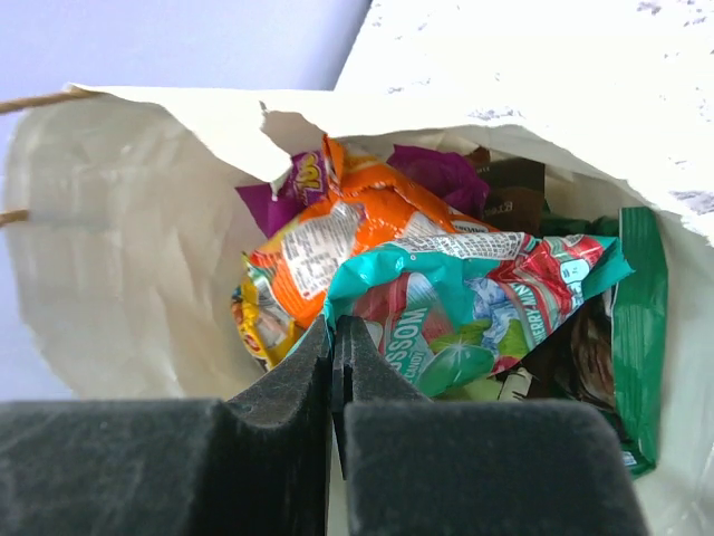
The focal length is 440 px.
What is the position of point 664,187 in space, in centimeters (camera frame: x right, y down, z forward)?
(23.5, -6.4, 33.4)

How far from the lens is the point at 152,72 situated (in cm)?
48.9

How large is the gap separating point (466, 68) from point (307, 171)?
0.30 metres

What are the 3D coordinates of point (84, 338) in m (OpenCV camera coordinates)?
(-0.128, 0.032, 0.202)

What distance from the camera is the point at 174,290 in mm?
259

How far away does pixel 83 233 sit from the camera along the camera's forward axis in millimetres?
210

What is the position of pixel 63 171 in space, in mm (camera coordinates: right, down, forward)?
(-132, -44, 193)

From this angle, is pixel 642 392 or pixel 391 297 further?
pixel 642 392

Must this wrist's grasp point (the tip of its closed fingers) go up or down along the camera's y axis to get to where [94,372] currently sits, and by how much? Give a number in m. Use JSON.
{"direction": "down", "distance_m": 0.029}

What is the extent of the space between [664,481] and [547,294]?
3.20 inches

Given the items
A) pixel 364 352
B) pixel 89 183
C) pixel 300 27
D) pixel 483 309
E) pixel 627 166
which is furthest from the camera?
pixel 300 27

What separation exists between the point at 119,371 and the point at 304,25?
53.9cm

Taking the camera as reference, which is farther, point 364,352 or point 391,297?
point 391,297

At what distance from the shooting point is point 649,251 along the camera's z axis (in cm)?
17.7

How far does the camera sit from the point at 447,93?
19.34 inches

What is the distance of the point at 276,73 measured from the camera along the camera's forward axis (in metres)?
0.59

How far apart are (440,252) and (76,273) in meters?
0.17

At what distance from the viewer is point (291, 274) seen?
0.24 meters

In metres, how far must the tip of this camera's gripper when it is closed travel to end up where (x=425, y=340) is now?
0.04

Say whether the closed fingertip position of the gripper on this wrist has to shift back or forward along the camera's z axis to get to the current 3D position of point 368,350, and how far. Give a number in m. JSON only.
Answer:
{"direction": "back", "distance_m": 0.040}

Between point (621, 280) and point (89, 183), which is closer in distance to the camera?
point (621, 280)

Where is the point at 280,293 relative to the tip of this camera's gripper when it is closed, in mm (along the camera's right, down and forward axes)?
(-37, -5, 98)

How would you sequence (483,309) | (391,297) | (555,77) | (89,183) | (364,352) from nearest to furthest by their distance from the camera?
(364,352) < (391,297) < (483,309) < (89,183) < (555,77)

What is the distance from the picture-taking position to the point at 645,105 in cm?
35.7

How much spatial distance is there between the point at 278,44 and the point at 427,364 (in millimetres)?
542

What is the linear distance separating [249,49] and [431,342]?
519 millimetres

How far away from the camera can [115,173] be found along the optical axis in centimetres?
21.7
